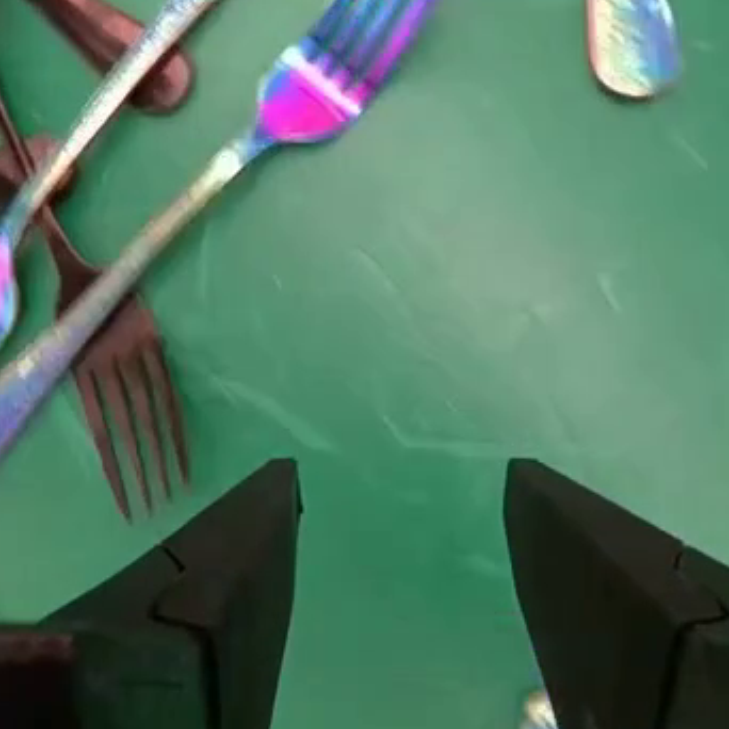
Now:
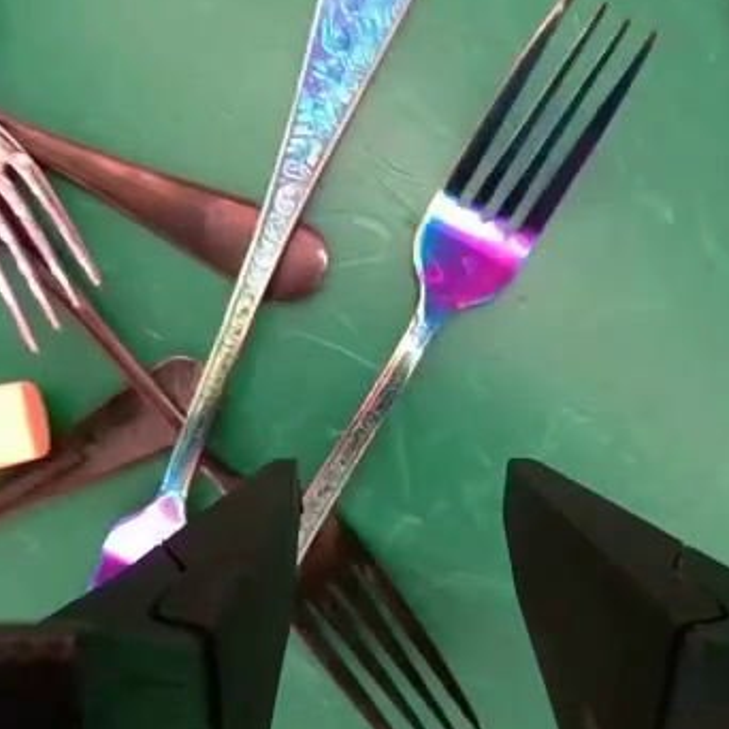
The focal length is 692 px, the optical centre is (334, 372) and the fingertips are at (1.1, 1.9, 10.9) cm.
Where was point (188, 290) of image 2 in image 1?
[72, 86]
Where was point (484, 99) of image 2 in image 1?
out of view
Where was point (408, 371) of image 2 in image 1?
[220, 183]
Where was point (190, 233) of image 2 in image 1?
[87, 39]
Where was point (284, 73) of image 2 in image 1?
out of view
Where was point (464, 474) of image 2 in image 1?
[256, 290]
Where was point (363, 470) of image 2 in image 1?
[167, 262]
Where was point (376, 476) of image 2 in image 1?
[180, 274]
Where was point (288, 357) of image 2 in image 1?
[138, 158]
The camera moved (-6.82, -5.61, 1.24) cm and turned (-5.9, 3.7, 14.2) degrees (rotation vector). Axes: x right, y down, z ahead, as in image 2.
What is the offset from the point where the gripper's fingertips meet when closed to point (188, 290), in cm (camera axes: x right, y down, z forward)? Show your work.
Same point in image 1: (72, 86)
Lens distortion: small
Corrected for the turn = (72, 86) rotated by (5.9, -3.7, -14.2) degrees = (-71, 75)
Shift in x = -71 - 188 = -259 px
Pixels from centre = -71 - 334 = -405 px
Depth = (focal length * move right - pixels from centre * move ahead) / shift = (692 * (-6.82) - (-405) * 1.24) / (-259) = (-4719.44 - (-502.2)) / (-259) = -4217.24 / (-259) = 16.3 cm
Right of the camera = (x - centre x) * depth / focal length = (188 - 334) * 16.3 / 692 = -3.4 cm
Down from the camera = (y - centre y) * depth / focal length = (290 - 372) * 16.3 / 692 = -1.9 cm
From the fingertips = (right, down, depth) - fingertips = (-3.4, -1.9, 16.3) - (1.1, 1.9, 10.9) = (-4.5, -3.8, 5.4) cm
Between the fingers? no
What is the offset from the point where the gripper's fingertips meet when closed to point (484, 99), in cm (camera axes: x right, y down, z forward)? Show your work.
Same point in image 1: out of view, so can't triangulate
Estimated depth: about 15.6 cm
Right of the camera = (x - centre x) * depth / focal length = (484 - 334) * 15.6 / 692 = 3.4 cm
Down from the camera = (y - centre y) * depth / focal length = (99 - 372) * 15.6 / 692 = -6.2 cm
From the fingertips = (right, down, depth) - fingertips = (3.4, -6.2, 15.6) - (1.1, 1.9, 10.9) = (2.3, -8.1, 4.7) cm
Between the fingers? no
